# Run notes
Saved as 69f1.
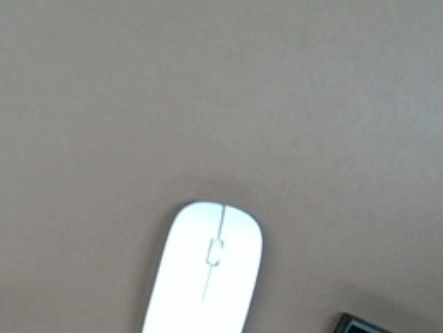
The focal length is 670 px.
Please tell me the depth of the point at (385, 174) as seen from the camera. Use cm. The distance between the lens and the point at (385, 174) is 41.4 cm.
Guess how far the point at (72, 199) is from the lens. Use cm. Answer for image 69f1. The camera's distance to the point at (72, 199) comes out to 39.1 cm.
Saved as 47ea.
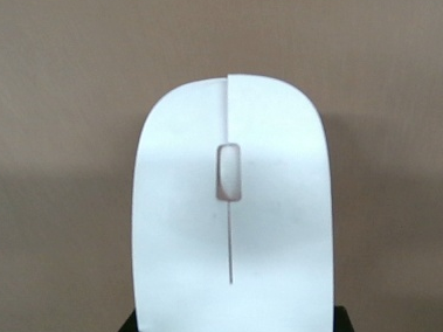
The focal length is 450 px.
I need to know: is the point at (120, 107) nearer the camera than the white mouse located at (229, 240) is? No.
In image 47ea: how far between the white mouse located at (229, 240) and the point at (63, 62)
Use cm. Going straight from the white mouse located at (229, 240) to the point at (63, 62) covers 11.2 cm.
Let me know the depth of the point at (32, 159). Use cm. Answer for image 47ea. From where the picture was taken, the point at (32, 159) is about 19.2 cm away.
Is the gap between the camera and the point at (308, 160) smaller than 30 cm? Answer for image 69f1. No.
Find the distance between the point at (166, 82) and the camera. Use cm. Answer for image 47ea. The range from the camera to the point at (166, 82) is 18.7 cm.
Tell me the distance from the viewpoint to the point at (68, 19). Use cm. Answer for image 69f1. The point at (68, 19) appears at a camera distance of 38.6 cm.
